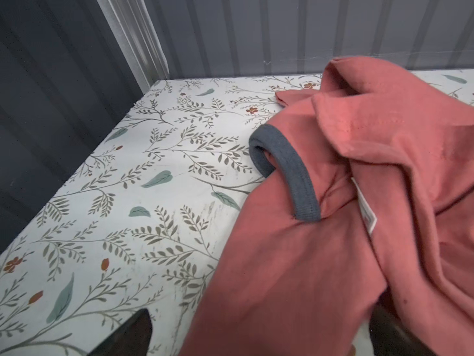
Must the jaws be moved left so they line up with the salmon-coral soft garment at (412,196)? No
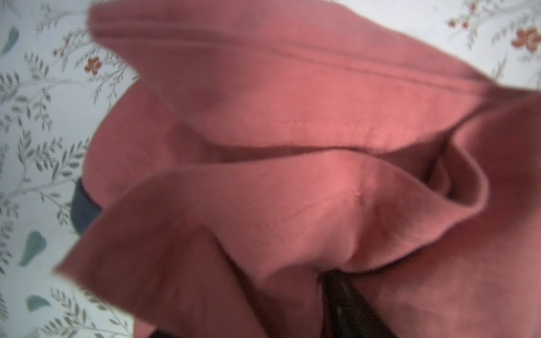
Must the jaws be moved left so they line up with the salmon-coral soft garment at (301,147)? No
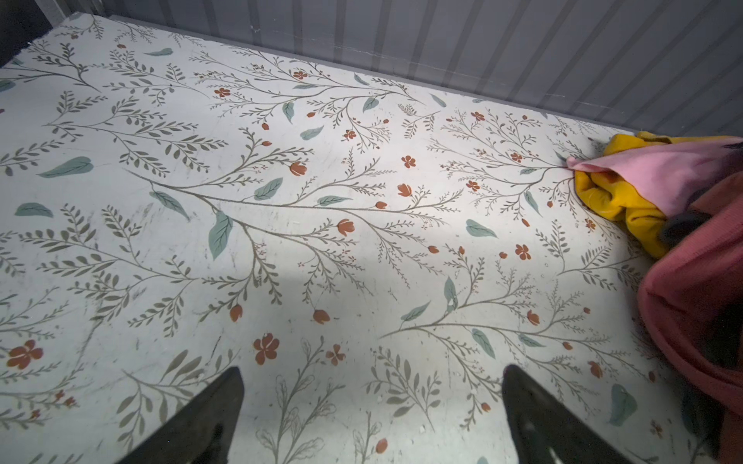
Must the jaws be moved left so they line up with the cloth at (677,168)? No
